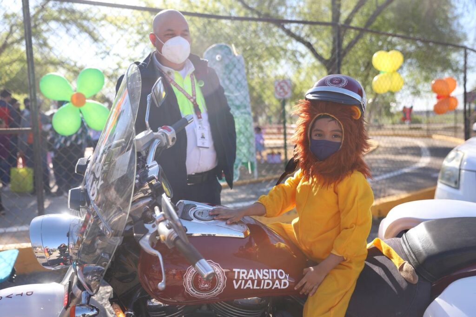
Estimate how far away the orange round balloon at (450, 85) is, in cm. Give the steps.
Edges: (445, 77), (450, 94)
Real size ≈ 39.1 cm
Apparent size = √((450 - 445)² + (94 - 77)²) = 18 px
Focal length ≈ 400 px
Distance from the camera = focal length × real size / apparent size = 400 × 39.1 / 18 = 868.9 cm
